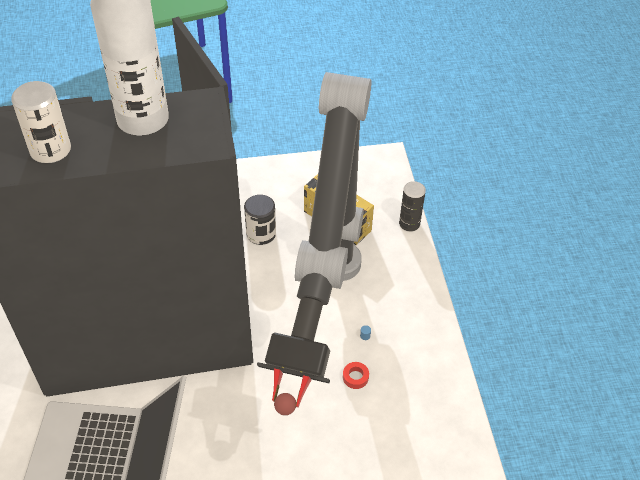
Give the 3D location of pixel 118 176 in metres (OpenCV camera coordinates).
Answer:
(-0.324, -0.102, 1.396)

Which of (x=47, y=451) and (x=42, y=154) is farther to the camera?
(x=47, y=451)

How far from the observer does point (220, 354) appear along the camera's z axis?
6.102 feet

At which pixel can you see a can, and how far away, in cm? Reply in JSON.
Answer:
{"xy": [412, 206], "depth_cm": 208.6}

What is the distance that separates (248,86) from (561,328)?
1.595 m

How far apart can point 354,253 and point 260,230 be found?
0.232 m

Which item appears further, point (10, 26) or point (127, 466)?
point (10, 26)

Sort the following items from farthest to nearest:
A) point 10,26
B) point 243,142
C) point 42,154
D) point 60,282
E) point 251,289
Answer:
point 10,26 > point 243,142 > point 251,289 > point 60,282 > point 42,154

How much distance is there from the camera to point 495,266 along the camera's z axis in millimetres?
2992

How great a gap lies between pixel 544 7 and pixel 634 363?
1.863m

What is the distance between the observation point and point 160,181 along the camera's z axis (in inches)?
56.01

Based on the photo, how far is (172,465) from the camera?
176.5 cm

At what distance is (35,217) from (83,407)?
55.9cm

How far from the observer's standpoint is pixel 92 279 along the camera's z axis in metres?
1.584

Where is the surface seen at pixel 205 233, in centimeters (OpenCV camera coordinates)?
(-20.4, -1.2, 154.5)

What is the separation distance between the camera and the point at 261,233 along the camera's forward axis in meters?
2.092

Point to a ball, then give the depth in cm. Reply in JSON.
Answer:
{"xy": [285, 404], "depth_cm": 152.7}

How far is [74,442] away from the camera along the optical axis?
1.780 meters

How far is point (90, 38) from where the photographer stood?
3.742m
